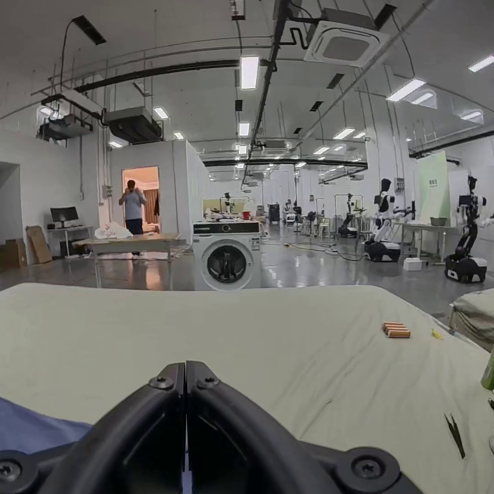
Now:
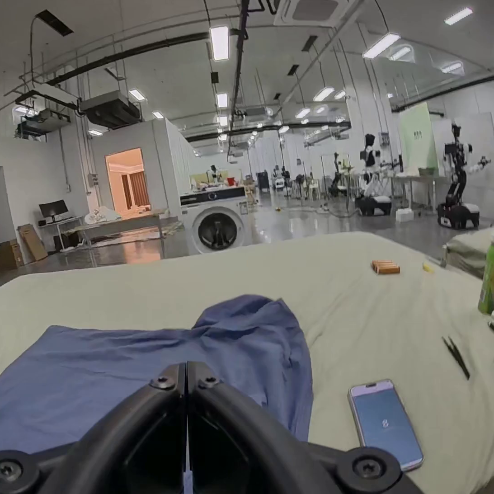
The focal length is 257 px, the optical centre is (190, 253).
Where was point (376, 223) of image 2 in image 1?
[383, 269]
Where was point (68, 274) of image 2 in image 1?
[71, 291]
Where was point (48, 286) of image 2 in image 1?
[50, 302]
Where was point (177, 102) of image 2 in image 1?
[199, 125]
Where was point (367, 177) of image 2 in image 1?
[379, 222]
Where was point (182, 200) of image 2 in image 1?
[195, 228]
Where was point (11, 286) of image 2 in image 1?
[12, 295]
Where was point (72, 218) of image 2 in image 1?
[81, 226]
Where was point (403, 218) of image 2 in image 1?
[411, 267]
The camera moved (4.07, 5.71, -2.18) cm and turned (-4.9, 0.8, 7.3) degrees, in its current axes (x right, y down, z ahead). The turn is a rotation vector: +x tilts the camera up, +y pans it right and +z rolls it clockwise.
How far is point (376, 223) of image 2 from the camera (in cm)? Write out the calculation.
In image 1: (383, 269)
Lens distortion: too large to triangulate
Depth ≈ 352.5 cm
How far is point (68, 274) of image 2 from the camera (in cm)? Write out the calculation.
In image 1: (71, 291)
Lens distortion: too large to triangulate
Depth ≈ 126.2 cm
